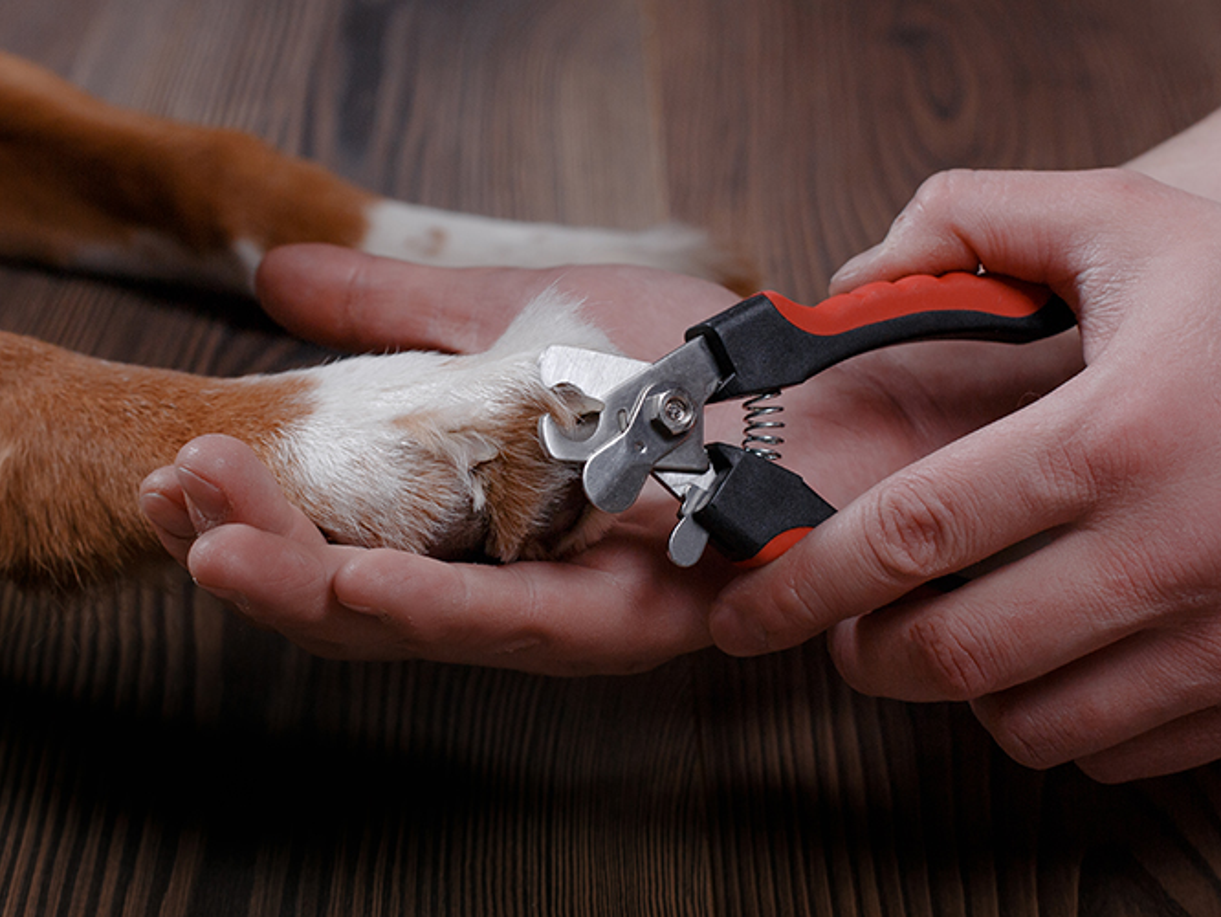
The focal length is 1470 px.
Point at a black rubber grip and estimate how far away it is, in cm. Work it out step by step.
Position in the image: (805, 353)
Endpoints: (688, 334), (1069, 318)
Span in pixels = sqrt((1069 - 688)^2 + (334 - 318)^2) = 381 px
Real span: about 8.5 cm
Depth = focal length * real span / span in pixels = 1470 * 8.5 / 381 = 32.8 cm
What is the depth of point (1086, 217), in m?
0.34
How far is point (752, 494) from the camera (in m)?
0.33
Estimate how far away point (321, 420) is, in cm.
36.0
